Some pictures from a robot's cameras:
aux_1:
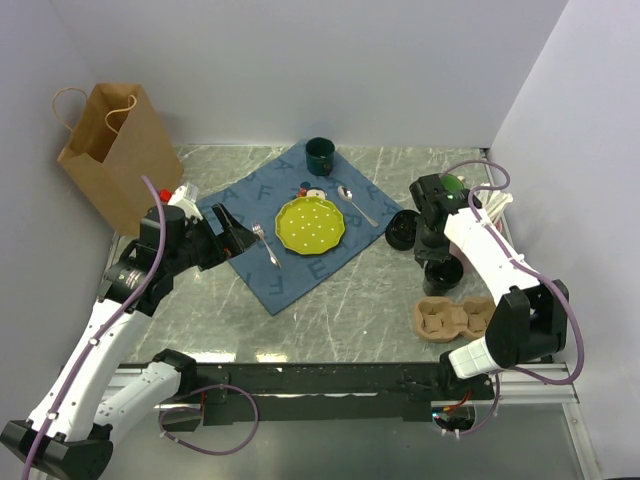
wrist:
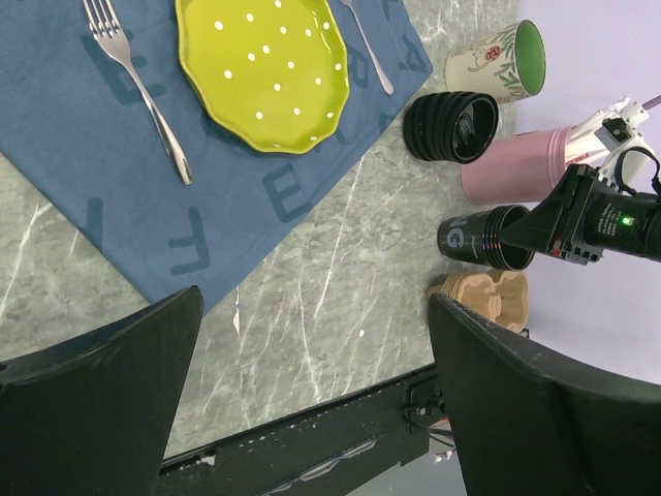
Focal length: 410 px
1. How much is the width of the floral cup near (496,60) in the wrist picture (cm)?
Approximately 9.4 cm
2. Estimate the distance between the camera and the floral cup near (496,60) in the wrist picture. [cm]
Approximately 55.8 cm
